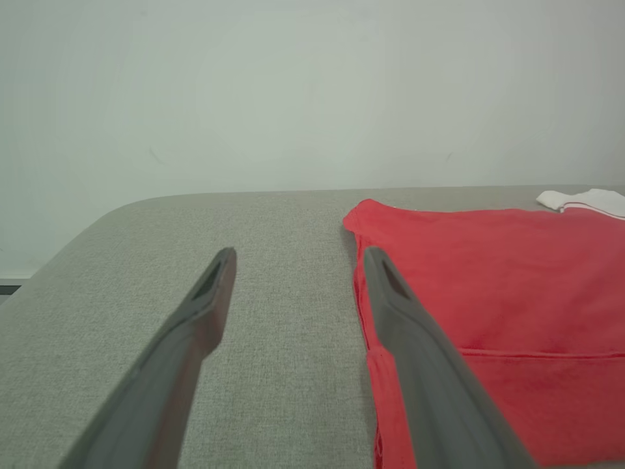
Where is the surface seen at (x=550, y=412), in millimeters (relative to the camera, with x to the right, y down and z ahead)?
(147, 110, 191)

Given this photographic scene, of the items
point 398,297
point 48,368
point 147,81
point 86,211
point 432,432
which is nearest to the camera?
point 432,432

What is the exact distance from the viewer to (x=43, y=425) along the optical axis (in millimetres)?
179

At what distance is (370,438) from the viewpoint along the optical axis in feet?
0.594

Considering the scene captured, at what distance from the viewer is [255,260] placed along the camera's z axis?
12.55 inches

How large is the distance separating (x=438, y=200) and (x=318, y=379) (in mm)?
321

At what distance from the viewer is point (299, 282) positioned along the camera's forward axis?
0.287m

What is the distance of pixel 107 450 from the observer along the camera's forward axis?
49mm

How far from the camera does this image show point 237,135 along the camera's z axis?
24.55 inches

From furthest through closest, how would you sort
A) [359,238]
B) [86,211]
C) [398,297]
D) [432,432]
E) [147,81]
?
[86,211]
[147,81]
[359,238]
[398,297]
[432,432]

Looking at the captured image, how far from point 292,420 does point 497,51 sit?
0.676 meters

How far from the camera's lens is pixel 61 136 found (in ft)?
1.994

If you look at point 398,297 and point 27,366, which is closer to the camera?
point 398,297

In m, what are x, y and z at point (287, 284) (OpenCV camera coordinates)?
(-0.023, 0.045, 0.286)

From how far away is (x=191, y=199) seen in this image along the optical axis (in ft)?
1.583

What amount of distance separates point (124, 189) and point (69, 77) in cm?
22.5

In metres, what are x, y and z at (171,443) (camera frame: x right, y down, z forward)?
(-0.028, 0.042, 0.059)

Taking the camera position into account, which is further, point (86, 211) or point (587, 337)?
point (86, 211)

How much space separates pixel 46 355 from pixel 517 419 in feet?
1.092

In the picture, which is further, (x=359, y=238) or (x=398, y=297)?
(x=359, y=238)

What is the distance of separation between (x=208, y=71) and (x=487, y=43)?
0.495 m

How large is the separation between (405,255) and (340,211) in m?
0.121

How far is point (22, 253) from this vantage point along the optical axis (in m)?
0.728
